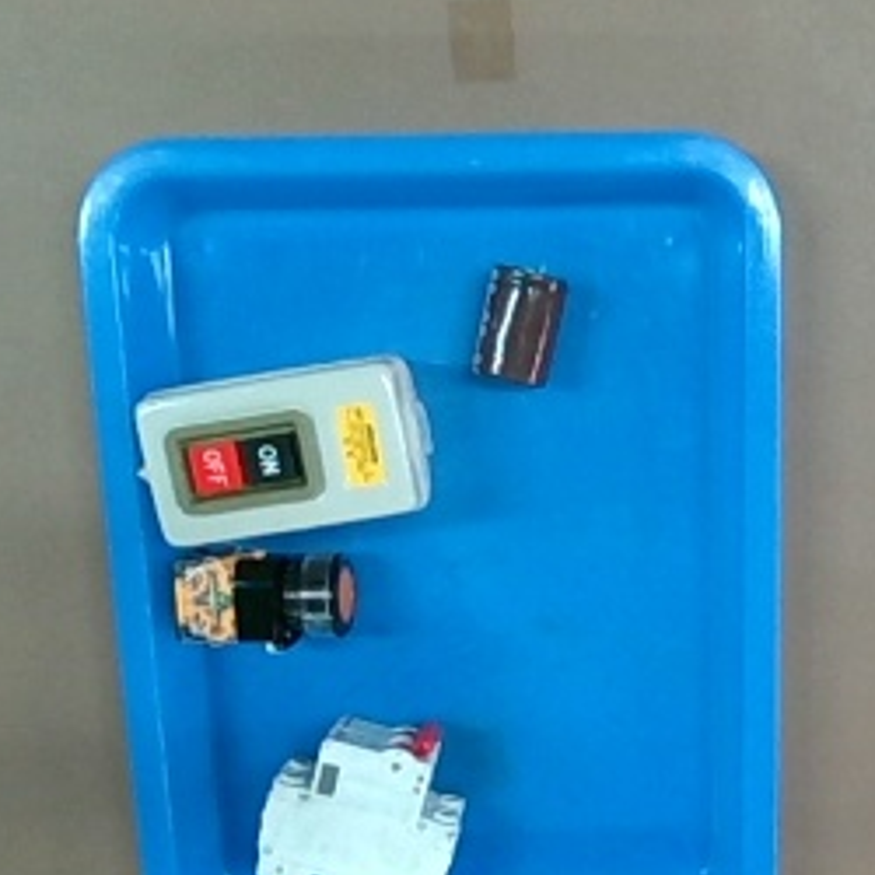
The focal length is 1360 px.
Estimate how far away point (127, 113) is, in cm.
51.9
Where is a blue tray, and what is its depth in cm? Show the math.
Location: (572, 610)
Edges: (114, 554), (779, 544)
Apparent size = sqrt((779 - 114)^2 + (554 - 544)^2) = 665 px
Actual size: about 26.1 cm
Distance from the camera = focal length * actual size / apparent size = 1360 * 26.1 / 665 = 53.4 cm
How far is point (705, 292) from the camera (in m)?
0.538
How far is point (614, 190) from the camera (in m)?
0.521
